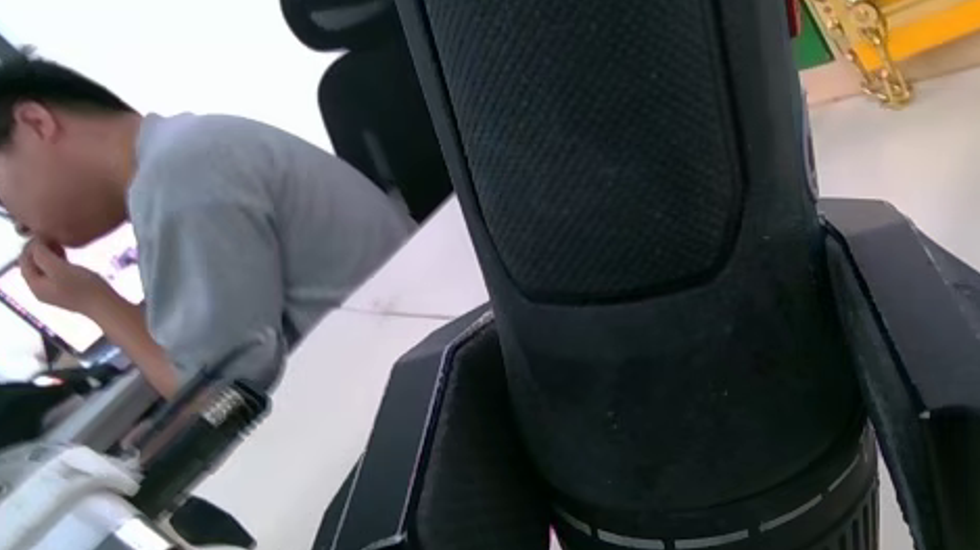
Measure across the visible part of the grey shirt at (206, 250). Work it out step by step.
Actual span: about 27.1 cm
Edges: (146, 314), (307, 144)
Apparent span = sqrt((307 - 146)^2 + (314 - 144)^2) = 234 px
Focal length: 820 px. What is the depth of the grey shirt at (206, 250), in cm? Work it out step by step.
Depth = focal length * actual span / apparent span = 820 * 27.1 / 234 = 95.0 cm
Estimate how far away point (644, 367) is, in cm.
7.1
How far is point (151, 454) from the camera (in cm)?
14.0
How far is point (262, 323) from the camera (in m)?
0.938
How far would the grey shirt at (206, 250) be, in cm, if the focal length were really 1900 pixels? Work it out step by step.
Depth = focal length * actual span / apparent span = 1900 * 27.1 / 234 = 220.0 cm
